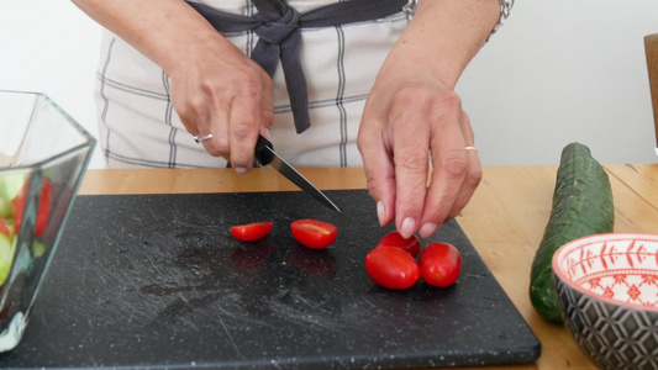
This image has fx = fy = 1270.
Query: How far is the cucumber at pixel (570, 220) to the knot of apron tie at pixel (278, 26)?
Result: approximately 0.45 m
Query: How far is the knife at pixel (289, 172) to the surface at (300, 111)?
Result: approximately 0.18 m
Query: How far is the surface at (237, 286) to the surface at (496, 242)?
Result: approximately 0.29 m
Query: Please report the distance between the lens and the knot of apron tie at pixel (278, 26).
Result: approximately 1.44 m
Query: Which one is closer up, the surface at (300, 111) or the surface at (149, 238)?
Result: the surface at (149, 238)
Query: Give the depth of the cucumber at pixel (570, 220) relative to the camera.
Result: approximately 1.16 m
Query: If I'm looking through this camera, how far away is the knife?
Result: approximately 1.29 m
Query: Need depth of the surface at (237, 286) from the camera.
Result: approximately 1.13 m
